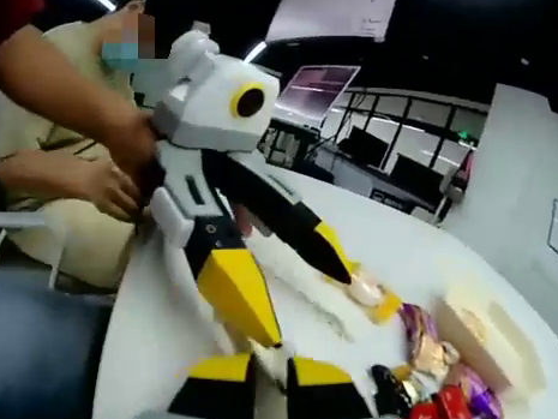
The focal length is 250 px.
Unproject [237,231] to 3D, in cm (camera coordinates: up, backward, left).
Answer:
(-1.1, -12.5, 2.1)

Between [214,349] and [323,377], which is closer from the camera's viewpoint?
[323,377]

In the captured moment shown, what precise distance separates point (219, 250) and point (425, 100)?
446.5 centimetres

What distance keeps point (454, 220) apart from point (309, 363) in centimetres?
277.9

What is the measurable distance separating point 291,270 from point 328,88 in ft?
2.27

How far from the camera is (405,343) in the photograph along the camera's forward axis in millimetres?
170

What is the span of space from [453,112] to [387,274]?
392.5 centimetres

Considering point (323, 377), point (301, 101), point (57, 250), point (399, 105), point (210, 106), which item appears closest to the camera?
point (323, 377)

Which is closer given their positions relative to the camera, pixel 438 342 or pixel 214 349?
pixel 214 349

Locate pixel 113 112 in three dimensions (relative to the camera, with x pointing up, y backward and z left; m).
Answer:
(0.089, -0.171, 0.139)

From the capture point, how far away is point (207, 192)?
13.4cm

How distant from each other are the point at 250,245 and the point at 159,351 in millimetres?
141

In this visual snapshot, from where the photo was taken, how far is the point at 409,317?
191mm

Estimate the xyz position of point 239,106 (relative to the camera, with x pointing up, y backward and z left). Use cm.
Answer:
(6.7, -15.1, 2.4)

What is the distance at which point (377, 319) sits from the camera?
18.5 cm

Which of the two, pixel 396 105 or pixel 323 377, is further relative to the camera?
pixel 396 105

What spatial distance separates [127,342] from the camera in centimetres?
9.5

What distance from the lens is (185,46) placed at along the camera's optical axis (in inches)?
5.16

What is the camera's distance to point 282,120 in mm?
661

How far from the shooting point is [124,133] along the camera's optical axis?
16.8cm

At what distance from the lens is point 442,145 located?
304.7cm

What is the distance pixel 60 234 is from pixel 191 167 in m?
0.46

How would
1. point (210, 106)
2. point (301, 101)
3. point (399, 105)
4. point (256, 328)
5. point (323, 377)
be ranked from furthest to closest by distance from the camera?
point (399, 105)
point (301, 101)
point (210, 106)
point (256, 328)
point (323, 377)
